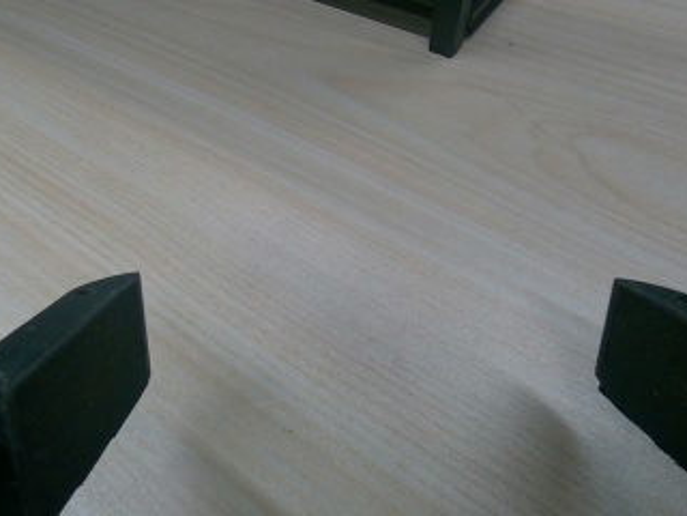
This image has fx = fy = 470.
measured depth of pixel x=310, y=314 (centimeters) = 12.2
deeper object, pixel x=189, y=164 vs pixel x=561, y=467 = pixel x=189, y=164
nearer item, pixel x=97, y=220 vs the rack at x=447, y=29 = pixel x=97, y=220
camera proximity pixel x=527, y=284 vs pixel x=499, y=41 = pixel x=527, y=284
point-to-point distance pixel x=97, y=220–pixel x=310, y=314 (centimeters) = 7.4
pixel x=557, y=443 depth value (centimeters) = 10.4
